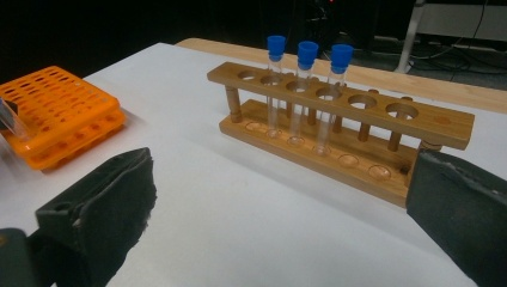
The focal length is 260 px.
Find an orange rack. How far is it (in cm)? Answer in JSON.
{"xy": [71, 115], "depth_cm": 33.5}
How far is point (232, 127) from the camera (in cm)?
32.7
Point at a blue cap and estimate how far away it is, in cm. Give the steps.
Location: (309, 48)
Edges: (307, 41), (307, 68)
Apparent size = 68 - 41 = 27 px
True size ≈ 2.3 cm
Distance from the camera = focal length · true size / apparent size = 260 · 2.3 / 27 = 22.1 cm
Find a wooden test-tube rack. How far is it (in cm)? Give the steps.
Location: (368, 162)
Edges: (322, 172), (343, 87)
Apparent size = √((343 - 322)² + (172 - 87)²) = 88 px
True size ≈ 8.7 cm
Distance from the camera = focal length · true size / apparent size = 260 · 8.7 / 88 = 25.7 cm
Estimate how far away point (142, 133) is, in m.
0.36
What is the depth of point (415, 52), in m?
1.78
